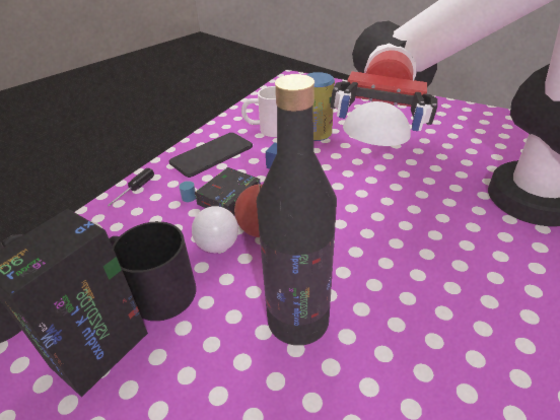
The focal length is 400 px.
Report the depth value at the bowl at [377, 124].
46 cm
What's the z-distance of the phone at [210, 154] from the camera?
79 cm
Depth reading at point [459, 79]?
258 cm
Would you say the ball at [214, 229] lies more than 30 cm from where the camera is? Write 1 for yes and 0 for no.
1
